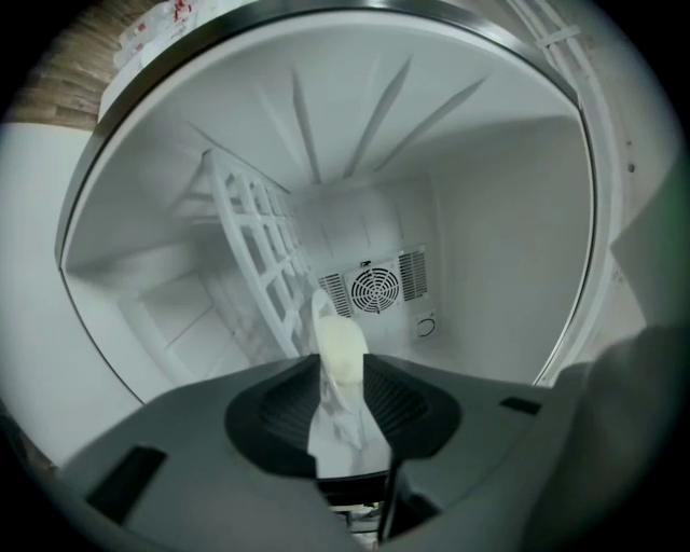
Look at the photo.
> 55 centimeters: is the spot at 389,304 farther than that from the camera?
No
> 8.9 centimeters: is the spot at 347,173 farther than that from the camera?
Yes
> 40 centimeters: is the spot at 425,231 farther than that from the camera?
No
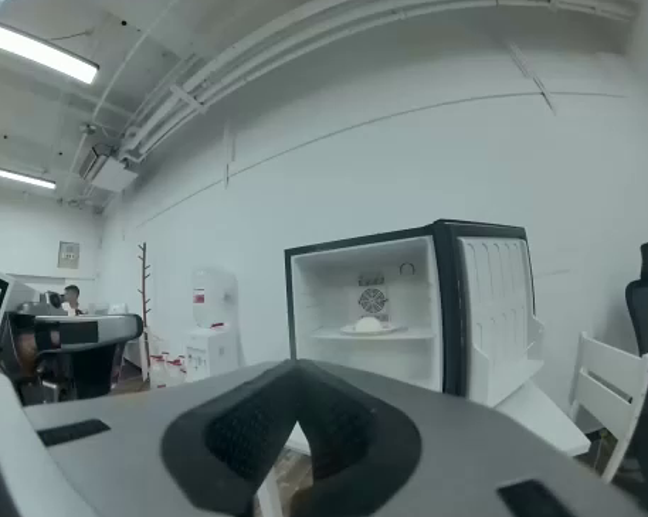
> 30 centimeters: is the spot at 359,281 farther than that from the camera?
Yes
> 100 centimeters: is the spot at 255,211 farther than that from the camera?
Yes
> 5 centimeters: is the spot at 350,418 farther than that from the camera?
Yes
